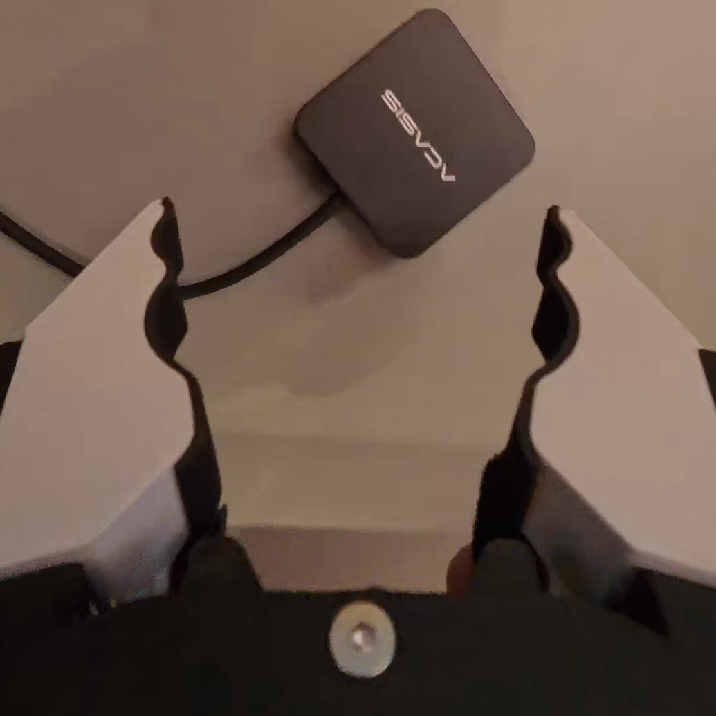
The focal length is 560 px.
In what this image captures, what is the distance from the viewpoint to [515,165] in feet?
0.570

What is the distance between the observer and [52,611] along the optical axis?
61 mm

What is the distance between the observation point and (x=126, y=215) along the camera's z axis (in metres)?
0.177

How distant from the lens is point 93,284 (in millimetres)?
99

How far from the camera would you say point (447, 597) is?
0.058m

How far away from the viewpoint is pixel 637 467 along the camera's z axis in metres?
0.073

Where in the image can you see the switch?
(416, 133)

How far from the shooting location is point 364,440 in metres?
0.214

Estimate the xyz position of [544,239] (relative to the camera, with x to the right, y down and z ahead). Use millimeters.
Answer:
(42, -28, 120)

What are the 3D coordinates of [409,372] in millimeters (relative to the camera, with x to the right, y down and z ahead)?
(19, 2, 207)

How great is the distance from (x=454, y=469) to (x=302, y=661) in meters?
0.173

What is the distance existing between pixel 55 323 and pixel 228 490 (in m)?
0.132

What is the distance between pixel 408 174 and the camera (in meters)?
0.171
